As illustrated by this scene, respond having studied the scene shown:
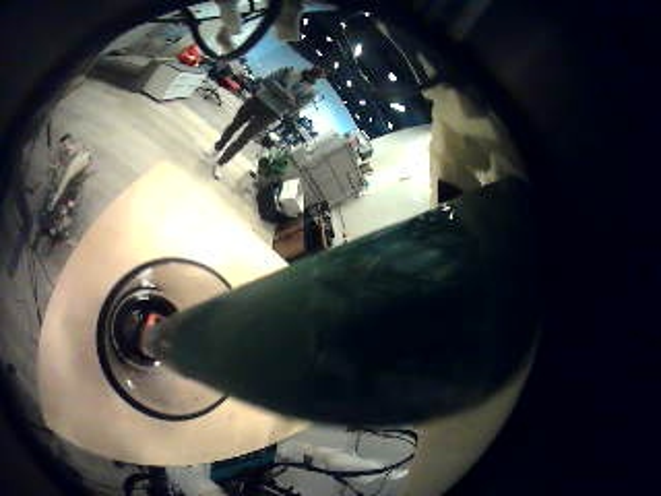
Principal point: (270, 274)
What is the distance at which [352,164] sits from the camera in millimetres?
1568

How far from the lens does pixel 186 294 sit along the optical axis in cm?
15.8

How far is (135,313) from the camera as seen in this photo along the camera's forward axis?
0.595ft

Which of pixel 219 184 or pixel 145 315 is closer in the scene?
pixel 145 315

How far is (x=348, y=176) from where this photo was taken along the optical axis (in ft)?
5.629

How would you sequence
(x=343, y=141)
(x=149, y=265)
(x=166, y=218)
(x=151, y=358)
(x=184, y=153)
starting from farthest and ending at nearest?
(x=343, y=141) > (x=184, y=153) > (x=166, y=218) > (x=151, y=358) > (x=149, y=265)

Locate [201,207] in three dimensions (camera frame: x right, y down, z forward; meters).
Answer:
(-0.204, -0.203, 0.418)

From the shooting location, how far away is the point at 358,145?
137.4cm

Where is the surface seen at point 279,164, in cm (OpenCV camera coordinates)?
(11.3, -121.0, 145.8)

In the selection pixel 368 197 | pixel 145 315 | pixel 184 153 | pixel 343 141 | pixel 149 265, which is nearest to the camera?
pixel 149 265

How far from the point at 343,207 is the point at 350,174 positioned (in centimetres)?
50.6

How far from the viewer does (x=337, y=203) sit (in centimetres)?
218.2

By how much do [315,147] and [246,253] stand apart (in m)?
2.192

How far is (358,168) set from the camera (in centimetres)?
158.5

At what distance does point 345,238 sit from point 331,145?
123.8cm

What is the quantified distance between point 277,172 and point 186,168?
995 millimetres

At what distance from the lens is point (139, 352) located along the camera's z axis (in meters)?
0.167

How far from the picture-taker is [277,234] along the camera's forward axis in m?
2.106

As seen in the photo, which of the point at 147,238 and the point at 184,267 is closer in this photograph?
the point at 184,267

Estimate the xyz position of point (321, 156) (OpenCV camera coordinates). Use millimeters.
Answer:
(647, -1494, 1575)

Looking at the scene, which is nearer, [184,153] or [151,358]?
[151,358]

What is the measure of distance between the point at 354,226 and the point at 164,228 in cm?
207.2

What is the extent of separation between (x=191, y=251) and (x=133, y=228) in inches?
5.91
